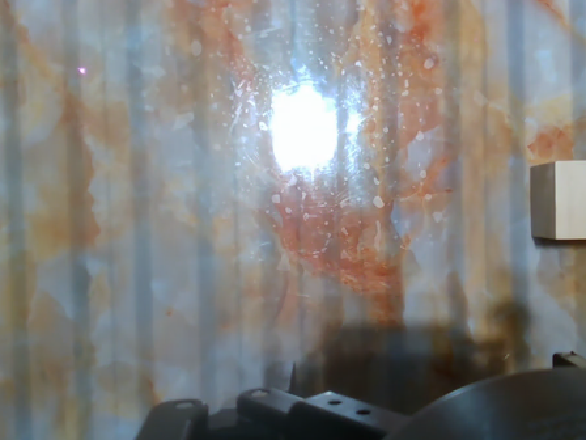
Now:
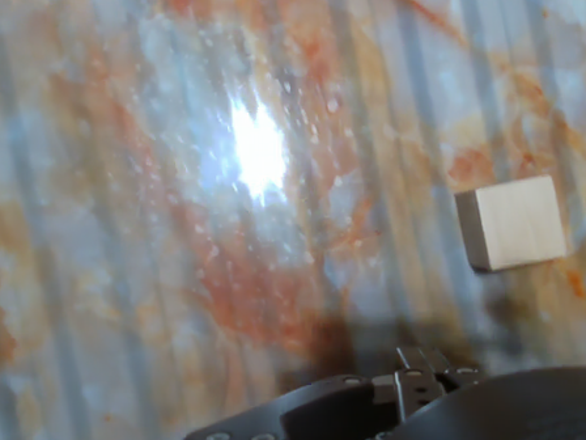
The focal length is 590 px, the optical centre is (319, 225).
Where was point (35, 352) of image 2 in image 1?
[117, 242]
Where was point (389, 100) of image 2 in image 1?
[482, 67]
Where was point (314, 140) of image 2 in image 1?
[405, 93]
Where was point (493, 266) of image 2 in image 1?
[558, 237]
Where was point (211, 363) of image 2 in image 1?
[271, 283]
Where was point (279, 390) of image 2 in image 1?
[328, 318]
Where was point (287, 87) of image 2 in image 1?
[388, 40]
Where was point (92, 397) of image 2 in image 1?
[159, 292]
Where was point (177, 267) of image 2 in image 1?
[256, 189]
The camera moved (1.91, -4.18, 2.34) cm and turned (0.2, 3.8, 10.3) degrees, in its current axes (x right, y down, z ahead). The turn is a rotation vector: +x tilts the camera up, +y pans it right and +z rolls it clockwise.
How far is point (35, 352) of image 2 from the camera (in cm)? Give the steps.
Same point in image 1: (117, 242)
Lens distortion: small
With the camera's turn undone = (117, 242) rotated by (-0.2, -3.8, -10.3) degrees = (79, 285)
Disparity in y = 285 - 352 = -67 px
Pixels from centre = 285 - 225 = 60 px
Depth = (focal length * move down - pixels from centre * move ahead) / disparity = (590 * (-4.18) - 60 * 2.34) / (-67) = (-2466.2 - 140.4) / (-67) = -2606.6 / (-67) = 38.9 cm
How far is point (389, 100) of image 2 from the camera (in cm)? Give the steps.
Same point in image 1: (482, 67)
Lens distortion: small
With the camera's turn undone = (482, 67) rotated by (-0.2, -3.8, -10.3) degrees = (411, 49)
Disparity in y = 49 - 100 = -51 px
Pixels from centre = 49 - 225 = -176 px
Depth = (focal length * move down - pixels from centre * move ahead) / disparity = (590 * (-4.18) - (-176) * 2.34) / (-51) = (-2466.2 - (-411.84)) / (-51) = -2054.36 / (-51) = 40.3 cm
